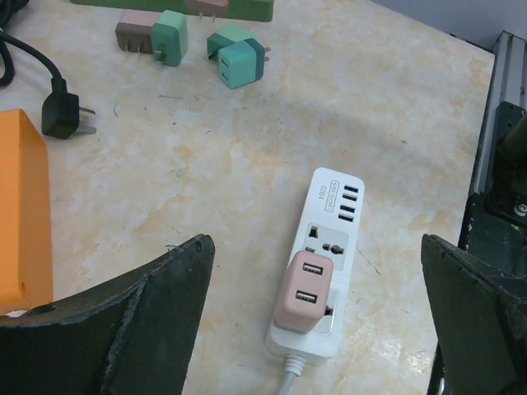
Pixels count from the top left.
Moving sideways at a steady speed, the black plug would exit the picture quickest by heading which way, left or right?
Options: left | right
left
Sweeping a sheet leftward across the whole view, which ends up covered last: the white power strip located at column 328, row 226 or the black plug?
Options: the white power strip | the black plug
the black plug
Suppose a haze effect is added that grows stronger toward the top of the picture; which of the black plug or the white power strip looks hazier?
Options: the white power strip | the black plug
the black plug
